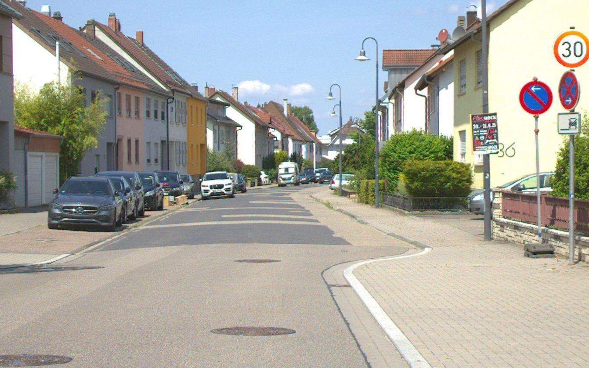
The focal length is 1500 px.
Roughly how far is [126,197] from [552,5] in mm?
18701

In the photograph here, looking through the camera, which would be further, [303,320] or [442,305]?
[442,305]

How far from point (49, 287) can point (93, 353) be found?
7707 mm

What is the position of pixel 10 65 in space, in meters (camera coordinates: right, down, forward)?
(-11.37, -4.72, 60.21)

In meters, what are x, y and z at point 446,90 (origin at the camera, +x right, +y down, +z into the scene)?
(7.73, -4.75, 76.89)

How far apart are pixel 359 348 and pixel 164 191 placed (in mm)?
49720

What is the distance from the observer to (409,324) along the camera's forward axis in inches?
598

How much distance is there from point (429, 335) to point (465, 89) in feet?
181

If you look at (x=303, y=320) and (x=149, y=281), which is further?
(x=149, y=281)

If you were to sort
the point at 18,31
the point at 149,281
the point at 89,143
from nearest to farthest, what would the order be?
the point at 149,281 < the point at 18,31 < the point at 89,143

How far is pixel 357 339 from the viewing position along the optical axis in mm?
13851

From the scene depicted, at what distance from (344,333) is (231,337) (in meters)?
1.15

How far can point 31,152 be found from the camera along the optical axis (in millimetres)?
64656

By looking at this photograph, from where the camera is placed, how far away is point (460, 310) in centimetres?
1654

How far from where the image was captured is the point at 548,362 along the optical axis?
12.0 metres

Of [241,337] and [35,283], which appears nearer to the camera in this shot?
[241,337]

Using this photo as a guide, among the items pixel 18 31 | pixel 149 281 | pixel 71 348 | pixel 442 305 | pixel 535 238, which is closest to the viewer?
pixel 71 348

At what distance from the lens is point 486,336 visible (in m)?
14.0

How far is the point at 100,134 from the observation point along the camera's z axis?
7223 centimetres

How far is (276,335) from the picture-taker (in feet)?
46.8

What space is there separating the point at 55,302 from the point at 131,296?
3.27 ft

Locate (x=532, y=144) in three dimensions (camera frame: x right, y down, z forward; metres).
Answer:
(8.32, -1.36, 52.55)

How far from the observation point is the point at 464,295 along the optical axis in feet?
60.1
